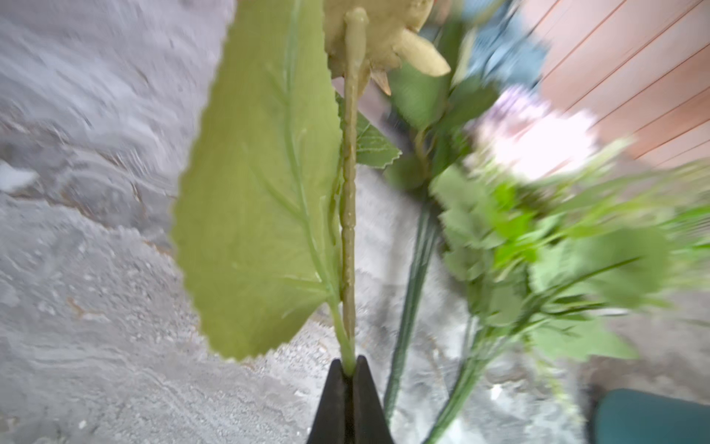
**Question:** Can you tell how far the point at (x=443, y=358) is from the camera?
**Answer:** 21 cm

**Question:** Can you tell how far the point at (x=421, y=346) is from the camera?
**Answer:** 21 cm

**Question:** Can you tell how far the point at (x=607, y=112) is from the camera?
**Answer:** 41 cm

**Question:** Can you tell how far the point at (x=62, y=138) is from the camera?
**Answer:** 18 cm

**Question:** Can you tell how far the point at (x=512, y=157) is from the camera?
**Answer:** 12 cm

